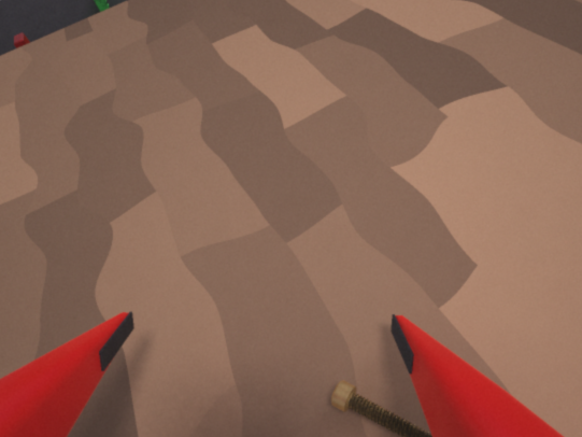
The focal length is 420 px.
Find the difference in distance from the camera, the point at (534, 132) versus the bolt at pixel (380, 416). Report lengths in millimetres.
71mm
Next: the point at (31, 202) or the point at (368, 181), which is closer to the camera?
the point at (368, 181)
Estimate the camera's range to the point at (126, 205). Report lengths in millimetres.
244mm
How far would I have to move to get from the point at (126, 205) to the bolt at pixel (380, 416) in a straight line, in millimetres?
179mm
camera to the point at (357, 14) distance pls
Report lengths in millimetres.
321mm
